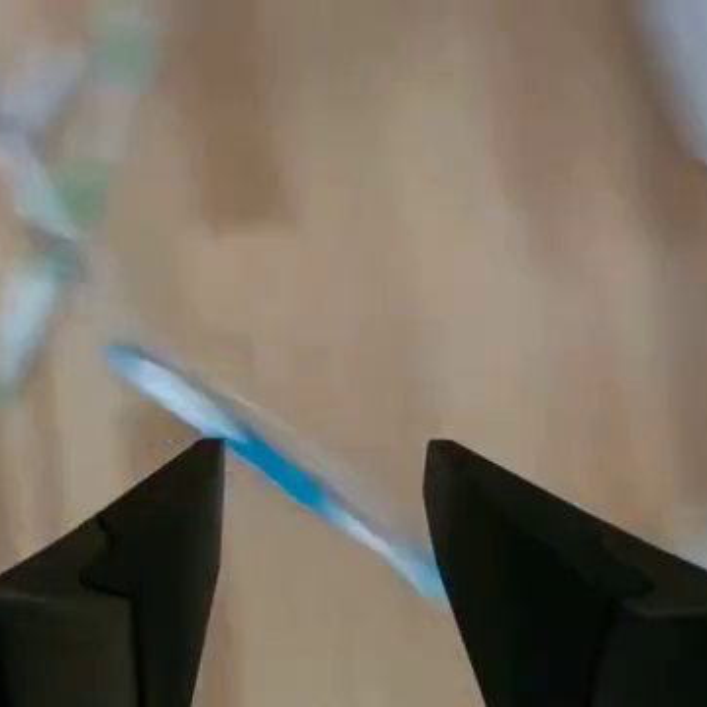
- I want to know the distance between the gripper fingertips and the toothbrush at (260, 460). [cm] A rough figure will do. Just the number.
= 16
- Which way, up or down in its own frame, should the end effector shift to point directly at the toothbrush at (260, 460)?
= down
